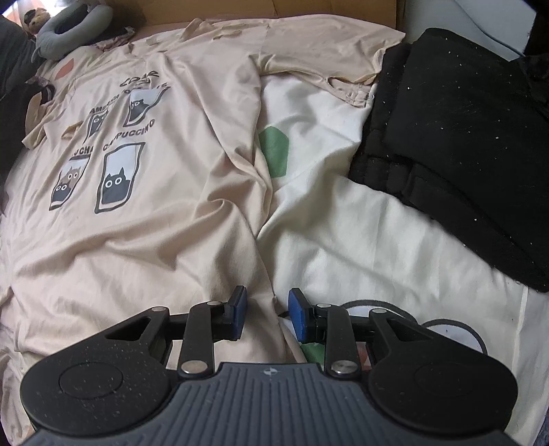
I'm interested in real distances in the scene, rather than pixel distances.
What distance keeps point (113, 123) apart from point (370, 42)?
0.363 meters

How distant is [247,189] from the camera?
0.203 meters

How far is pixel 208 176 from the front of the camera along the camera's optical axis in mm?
212

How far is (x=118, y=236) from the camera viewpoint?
0.681 ft

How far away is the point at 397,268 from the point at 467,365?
12.6 centimetres

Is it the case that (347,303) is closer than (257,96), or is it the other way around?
(347,303)

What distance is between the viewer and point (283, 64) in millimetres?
249

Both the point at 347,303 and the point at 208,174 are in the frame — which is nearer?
the point at 347,303

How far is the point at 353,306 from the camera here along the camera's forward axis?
155mm

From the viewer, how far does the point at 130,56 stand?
37.9 centimetres

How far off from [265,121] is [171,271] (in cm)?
16.0

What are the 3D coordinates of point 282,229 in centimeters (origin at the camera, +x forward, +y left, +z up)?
(18.0, -0.7, 0.1)

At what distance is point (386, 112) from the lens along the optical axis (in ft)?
0.644

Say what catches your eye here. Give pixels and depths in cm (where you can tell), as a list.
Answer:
- grey neck pillow (69, 27)
- folded black garment (463, 137): 15.3 cm

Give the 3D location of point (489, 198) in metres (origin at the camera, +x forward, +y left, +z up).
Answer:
(0.140, -0.162, 0.025)

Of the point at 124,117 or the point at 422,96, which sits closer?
the point at 422,96

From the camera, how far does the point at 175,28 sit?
0.474 meters

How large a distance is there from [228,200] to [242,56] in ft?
0.753
